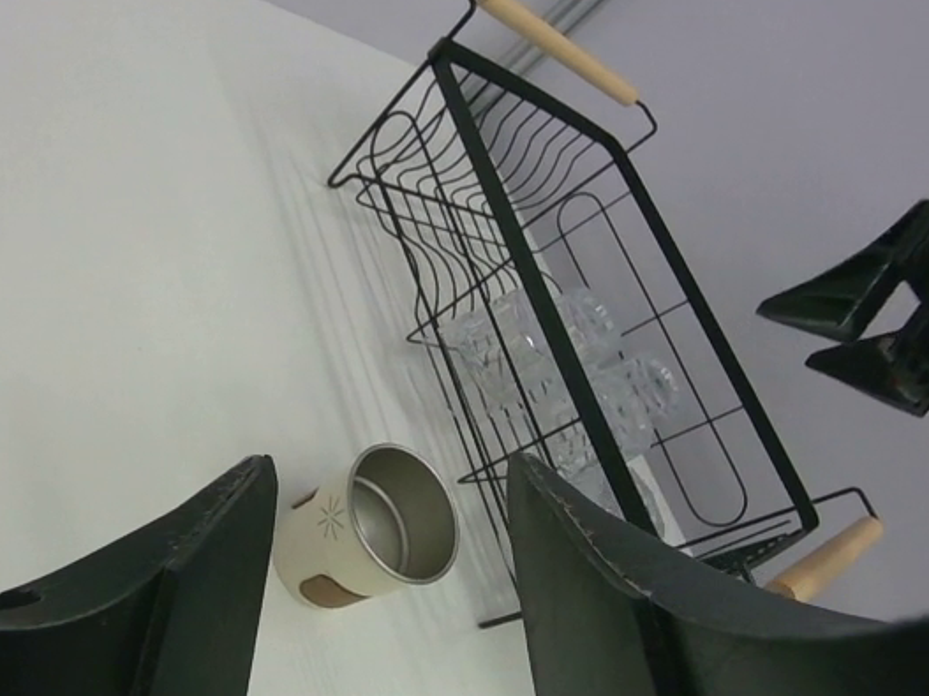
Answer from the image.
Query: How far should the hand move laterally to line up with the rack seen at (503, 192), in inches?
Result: 2.9 inches to the right.
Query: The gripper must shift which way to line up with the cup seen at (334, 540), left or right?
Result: Should be left.
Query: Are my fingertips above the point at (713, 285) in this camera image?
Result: No.
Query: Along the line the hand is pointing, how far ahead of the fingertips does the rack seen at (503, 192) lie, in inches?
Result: Close to 12.1 inches.
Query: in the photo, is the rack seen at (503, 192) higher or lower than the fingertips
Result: In the photo, the rack seen at (503, 192) appears higher than the fingertips.
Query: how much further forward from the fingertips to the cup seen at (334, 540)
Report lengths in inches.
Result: 3.3 inches more.
